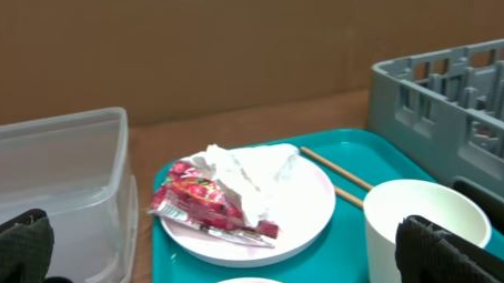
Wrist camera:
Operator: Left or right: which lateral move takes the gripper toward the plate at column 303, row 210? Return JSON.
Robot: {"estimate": "right"}
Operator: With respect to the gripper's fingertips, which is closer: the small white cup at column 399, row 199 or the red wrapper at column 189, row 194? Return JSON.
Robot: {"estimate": "small white cup"}
